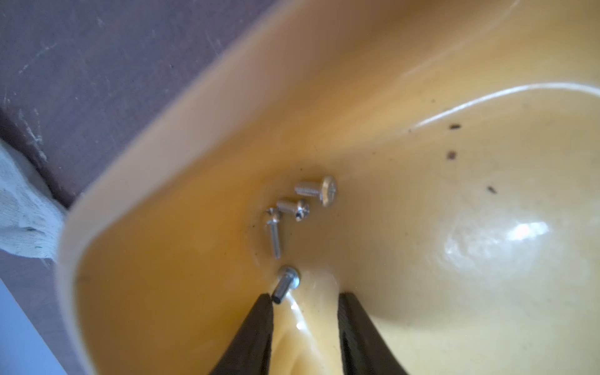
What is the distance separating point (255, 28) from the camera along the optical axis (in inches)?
3.15

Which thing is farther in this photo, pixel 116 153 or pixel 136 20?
pixel 116 153

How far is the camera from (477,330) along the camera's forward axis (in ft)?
0.263

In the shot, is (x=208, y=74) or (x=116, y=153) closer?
(x=208, y=74)

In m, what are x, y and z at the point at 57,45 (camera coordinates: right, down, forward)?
(-0.140, -0.075, 0.120)

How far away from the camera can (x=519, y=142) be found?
62 mm

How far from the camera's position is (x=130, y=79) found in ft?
0.357

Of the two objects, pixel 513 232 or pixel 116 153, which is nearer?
pixel 513 232

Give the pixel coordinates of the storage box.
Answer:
(195, 169)

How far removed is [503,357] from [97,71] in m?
0.226

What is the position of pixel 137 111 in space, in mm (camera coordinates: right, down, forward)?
(-89, -37, 113)

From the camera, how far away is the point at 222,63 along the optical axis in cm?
8.9

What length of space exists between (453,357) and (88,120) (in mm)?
225

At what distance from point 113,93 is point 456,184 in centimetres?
16.9

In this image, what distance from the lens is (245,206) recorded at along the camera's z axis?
3.78 inches

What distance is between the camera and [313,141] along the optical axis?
0.081 meters

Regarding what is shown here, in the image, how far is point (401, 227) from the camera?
79 millimetres

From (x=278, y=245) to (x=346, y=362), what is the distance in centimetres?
5.1
